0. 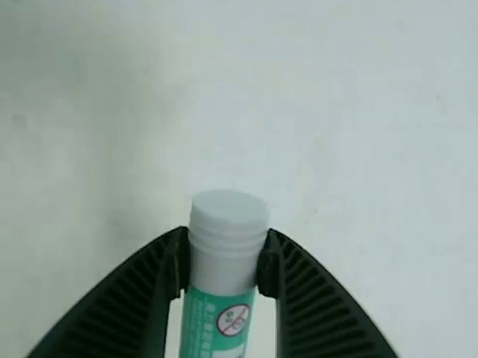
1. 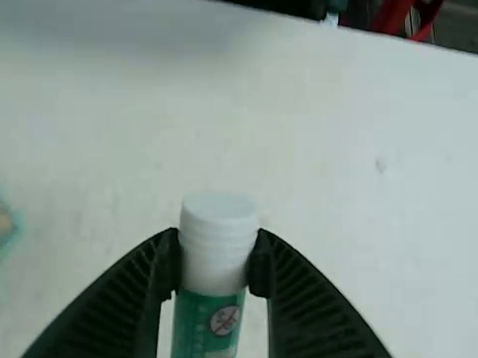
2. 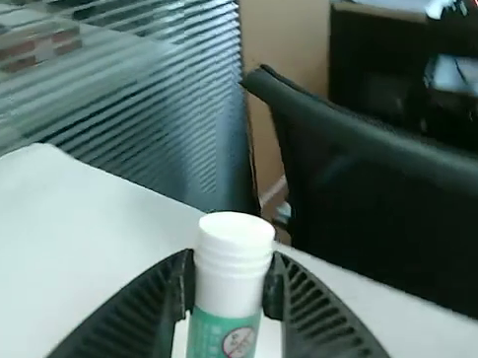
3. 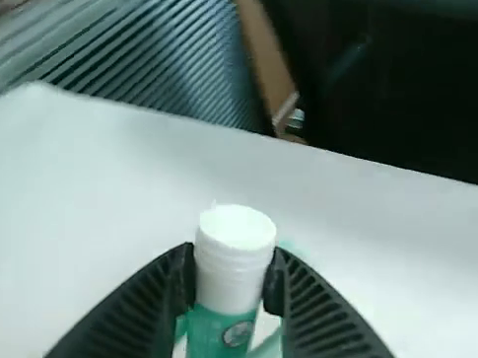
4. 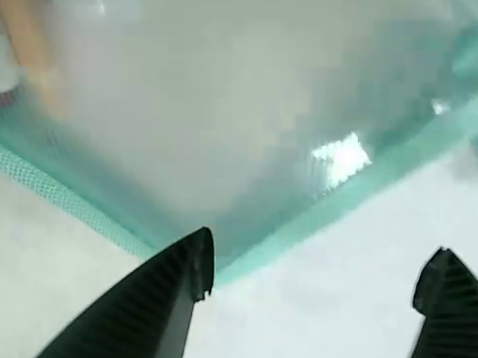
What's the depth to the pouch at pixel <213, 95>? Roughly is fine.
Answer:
0.14 meters
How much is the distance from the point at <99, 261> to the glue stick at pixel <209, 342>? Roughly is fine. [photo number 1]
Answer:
0.23 meters
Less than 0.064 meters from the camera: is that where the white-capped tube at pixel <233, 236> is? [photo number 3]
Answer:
no
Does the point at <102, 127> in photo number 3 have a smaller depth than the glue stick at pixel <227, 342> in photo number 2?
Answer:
no
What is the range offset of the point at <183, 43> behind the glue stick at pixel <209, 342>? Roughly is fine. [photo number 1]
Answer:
0.31 meters
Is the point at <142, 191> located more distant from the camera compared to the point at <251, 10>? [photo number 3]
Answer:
no
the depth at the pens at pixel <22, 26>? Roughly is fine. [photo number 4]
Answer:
0.14 meters
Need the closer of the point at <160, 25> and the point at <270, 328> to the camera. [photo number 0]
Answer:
the point at <160, 25>
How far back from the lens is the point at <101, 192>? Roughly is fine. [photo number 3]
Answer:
0.44 meters
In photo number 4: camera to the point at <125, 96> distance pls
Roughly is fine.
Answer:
0.14 meters
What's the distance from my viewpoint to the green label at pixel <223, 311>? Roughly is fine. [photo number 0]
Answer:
0.13 meters
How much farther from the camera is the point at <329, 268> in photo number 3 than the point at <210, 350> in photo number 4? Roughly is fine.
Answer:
0.16 meters
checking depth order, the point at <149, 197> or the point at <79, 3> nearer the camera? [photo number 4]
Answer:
the point at <79, 3>
